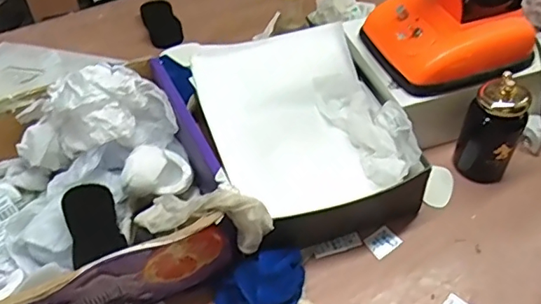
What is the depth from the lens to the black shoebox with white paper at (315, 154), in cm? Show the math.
Edge pixels: (286, 34), (346, 233)
Actual size across the line of sight ≈ 31.0 cm
Apparent size = √((346 - 286)² + (233 - 34)²) = 208 px
Focal length ≈ 550 px
Distance from the camera = focal length × actual size / apparent size = 550 × 31.0 / 208 = 82.0 cm
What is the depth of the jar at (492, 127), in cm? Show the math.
Edge pixels: (510, 71), (462, 175)
Actual size across the line of sight ≈ 16.2 cm
Apparent size = √((510 - 462)² + (175 - 71)²) = 115 px
Distance from the camera = focal length × actual size / apparent size = 550 × 16.2 / 115 = 77.5 cm
